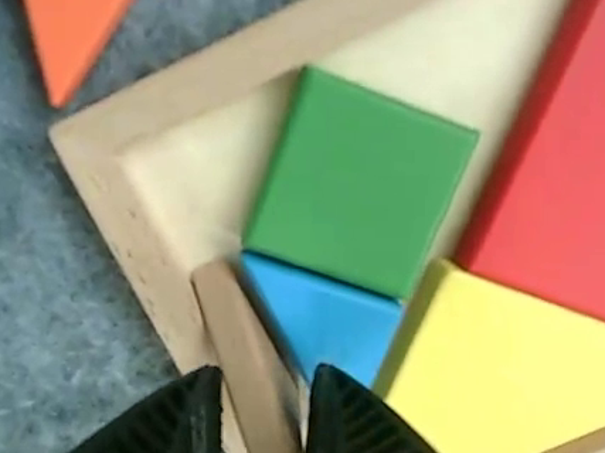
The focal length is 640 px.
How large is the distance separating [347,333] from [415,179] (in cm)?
3.3

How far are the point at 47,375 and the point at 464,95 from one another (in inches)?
4.05

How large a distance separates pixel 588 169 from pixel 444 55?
0.035m

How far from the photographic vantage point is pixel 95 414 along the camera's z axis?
0.136 metres

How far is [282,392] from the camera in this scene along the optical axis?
0.410 ft

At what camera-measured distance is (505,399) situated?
13.6 cm

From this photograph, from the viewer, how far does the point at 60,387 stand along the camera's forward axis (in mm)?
134

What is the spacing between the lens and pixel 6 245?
0.411 feet

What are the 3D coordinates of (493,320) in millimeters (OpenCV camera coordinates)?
(39, 19, 131)

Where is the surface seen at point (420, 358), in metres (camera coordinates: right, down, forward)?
(0.024, 0.027, 0.131)

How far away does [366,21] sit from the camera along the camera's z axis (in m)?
0.116

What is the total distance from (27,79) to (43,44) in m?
0.012

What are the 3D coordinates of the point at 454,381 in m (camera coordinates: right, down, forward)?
(0.031, 0.032, 0.133)

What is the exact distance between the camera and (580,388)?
13.7 cm

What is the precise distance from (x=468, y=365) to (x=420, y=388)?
1.1 centimetres

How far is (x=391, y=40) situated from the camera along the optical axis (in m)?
0.121

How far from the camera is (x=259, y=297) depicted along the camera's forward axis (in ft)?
0.416

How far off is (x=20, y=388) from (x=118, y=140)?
0.196ft
